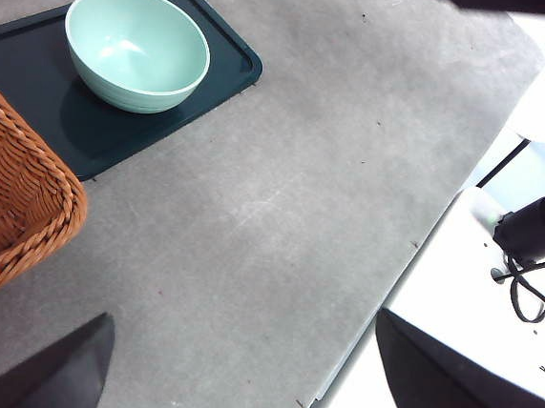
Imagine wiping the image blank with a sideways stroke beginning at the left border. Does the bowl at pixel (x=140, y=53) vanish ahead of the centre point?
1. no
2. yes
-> 2.
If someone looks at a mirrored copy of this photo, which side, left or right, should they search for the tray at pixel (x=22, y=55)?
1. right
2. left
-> 1.
